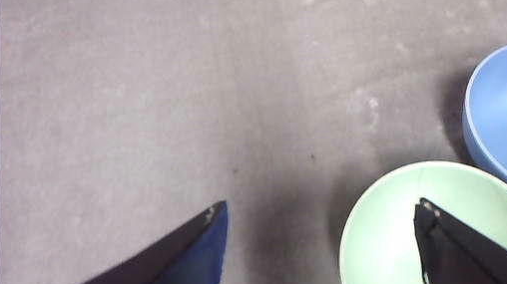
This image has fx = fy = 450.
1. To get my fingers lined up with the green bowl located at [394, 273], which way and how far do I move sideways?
6 cm right.
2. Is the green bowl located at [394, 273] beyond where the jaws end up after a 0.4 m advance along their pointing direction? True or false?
False.
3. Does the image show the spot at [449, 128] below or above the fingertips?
Above.
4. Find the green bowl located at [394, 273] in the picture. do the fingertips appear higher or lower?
Higher.
